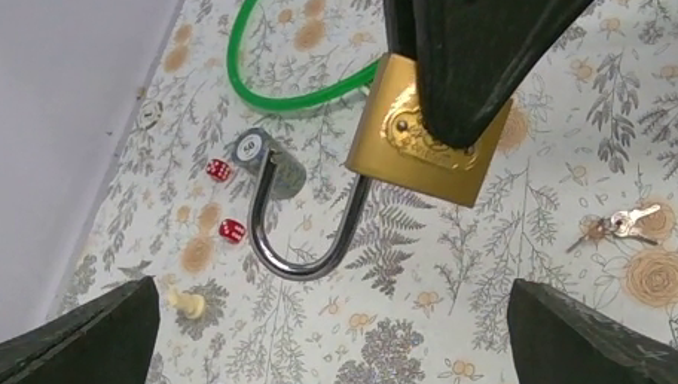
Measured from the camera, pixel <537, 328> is 0.127 metres away.
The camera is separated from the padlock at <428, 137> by 0.160 metres.
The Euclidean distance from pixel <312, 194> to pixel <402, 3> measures 0.437 metres.
